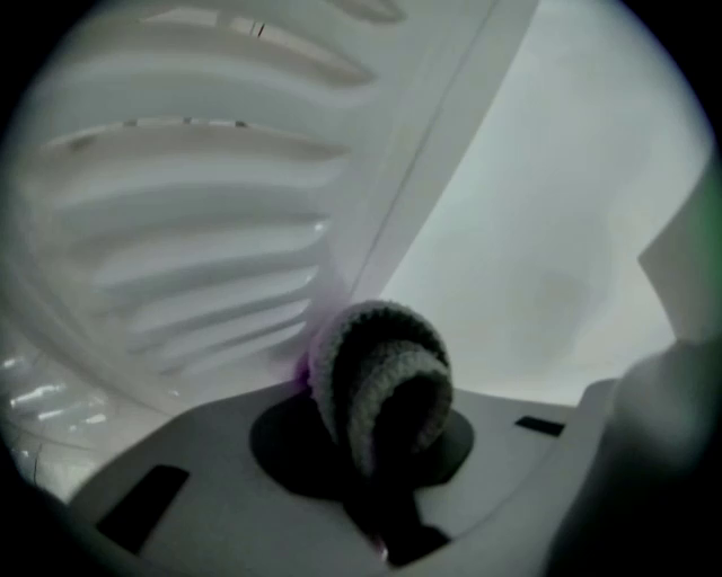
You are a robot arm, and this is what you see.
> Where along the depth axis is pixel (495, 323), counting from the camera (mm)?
256
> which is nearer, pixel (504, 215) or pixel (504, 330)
pixel (504, 215)
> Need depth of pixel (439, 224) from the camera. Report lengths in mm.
290
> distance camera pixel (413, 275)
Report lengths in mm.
361
